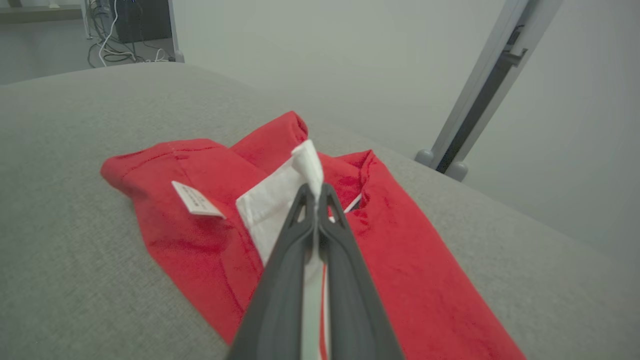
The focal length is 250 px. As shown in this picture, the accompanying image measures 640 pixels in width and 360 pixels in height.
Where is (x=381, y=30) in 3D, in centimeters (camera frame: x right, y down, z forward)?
(14.5, -33.6, 55.7)

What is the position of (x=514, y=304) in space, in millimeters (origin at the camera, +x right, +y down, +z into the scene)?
(143, 94, 172)

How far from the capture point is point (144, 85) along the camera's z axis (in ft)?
1.19

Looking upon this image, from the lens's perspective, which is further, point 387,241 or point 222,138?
point 222,138

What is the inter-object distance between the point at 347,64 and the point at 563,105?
464 mm

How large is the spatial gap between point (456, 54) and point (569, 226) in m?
0.46

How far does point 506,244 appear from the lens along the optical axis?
22.5 centimetres

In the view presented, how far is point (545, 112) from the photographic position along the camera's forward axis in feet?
1.54

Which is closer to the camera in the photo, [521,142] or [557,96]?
[557,96]

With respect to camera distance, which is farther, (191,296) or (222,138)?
(222,138)

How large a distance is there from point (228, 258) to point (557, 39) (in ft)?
2.05

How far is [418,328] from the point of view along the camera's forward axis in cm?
13.4

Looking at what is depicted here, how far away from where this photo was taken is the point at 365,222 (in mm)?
174

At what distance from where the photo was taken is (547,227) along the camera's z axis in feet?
0.89

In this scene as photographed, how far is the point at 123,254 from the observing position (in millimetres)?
155

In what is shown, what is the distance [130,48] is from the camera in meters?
1.62

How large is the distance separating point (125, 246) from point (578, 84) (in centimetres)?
69.3
